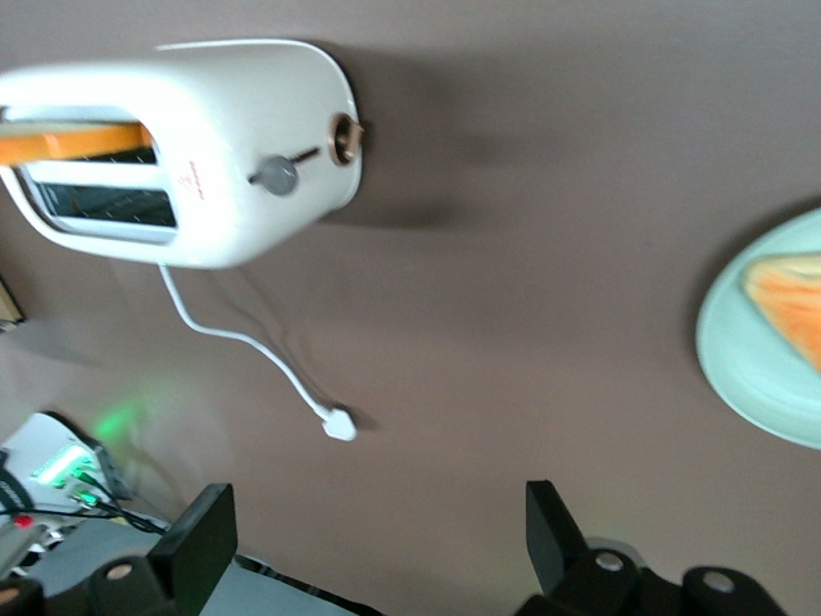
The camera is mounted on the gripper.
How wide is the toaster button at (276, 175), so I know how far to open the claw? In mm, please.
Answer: 26 mm.
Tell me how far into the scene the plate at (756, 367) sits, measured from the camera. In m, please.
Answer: 0.371 m.
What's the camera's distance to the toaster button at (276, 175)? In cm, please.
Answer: 28.7 cm.
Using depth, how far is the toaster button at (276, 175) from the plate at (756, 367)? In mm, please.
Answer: 370 mm.
